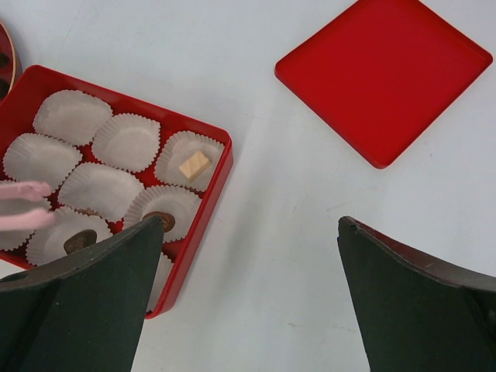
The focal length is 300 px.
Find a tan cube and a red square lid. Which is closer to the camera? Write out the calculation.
Tan cube: pixel (195, 166), depth ≈ 35.5 cm
Red square lid: pixel (381, 71), depth ≈ 41.7 cm
Depths: 35.5 < 41.7
Closer: tan cube
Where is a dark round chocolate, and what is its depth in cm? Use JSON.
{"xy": [85, 238], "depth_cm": 33.0}
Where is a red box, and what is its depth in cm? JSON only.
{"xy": [40, 81], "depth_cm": 35.2}
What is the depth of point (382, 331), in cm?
9.9
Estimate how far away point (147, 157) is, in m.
0.356
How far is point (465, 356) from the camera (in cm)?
6.4
